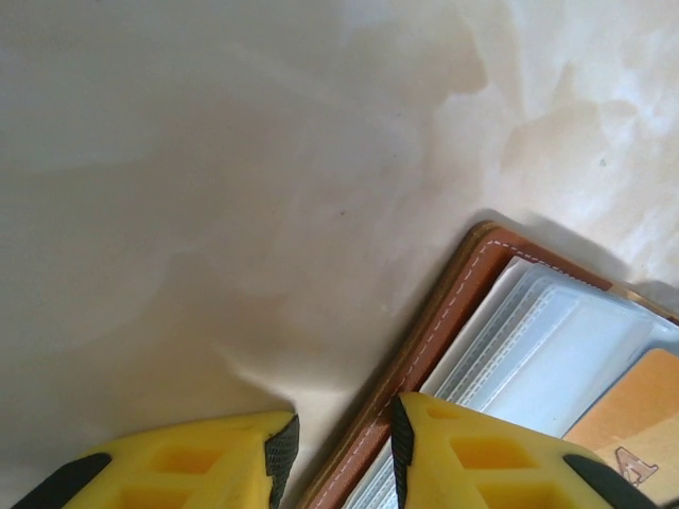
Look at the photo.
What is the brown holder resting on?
The brown holder is resting on a glossy, cream-coloured marbled surface.
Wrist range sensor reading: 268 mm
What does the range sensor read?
268 mm
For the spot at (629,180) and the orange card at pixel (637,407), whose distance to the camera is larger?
orange card at pixel (637,407)
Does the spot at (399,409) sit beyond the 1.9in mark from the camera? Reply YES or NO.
YES
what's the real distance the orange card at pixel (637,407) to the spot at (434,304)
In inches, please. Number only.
4.4
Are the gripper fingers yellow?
Yes, they're yellow.
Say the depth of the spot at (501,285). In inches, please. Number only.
3.3
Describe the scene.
A brown leather holder with pale stitching and clear plastic sleeves lies open on a glossy cream, marbled surface. A tan and orange card shows at the lower right. Two yellow gripper fingers with dark textured pads reach in from the bottom edge.
